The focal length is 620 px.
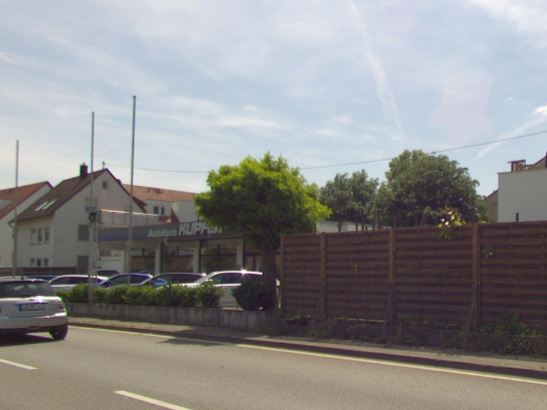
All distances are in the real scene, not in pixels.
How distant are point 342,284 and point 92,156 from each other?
14.5 m

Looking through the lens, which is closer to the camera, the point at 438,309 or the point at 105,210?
the point at 438,309

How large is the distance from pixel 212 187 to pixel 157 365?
239 inches

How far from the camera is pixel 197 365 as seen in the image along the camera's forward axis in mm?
10257

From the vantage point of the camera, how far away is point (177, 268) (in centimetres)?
4678

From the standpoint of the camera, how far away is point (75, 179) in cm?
6922

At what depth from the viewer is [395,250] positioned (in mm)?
11674

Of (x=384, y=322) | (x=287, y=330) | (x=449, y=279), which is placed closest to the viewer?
(x=449, y=279)

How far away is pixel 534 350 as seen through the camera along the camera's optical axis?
906 cm

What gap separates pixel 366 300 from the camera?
12.2 meters

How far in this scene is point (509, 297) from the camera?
9842 mm

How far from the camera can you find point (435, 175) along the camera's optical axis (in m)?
53.6

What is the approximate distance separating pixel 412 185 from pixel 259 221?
3936cm

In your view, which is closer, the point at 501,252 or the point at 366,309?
the point at 501,252

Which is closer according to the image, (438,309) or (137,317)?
(438,309)

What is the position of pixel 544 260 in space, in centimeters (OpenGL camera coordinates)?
(432, -85, -944)

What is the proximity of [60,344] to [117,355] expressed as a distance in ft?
10.5

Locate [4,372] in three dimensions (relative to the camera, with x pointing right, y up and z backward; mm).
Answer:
(-4058, -2504, -10133)

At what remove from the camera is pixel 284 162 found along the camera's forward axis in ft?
54.0

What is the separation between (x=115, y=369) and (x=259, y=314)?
195 inches

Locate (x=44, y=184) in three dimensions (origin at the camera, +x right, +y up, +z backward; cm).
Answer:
(-2757, 217, -8259)

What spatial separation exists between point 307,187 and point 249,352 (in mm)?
6232

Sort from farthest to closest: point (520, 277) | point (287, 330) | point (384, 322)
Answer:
point (287, 330) > point (384, 322) > point (520, 277)
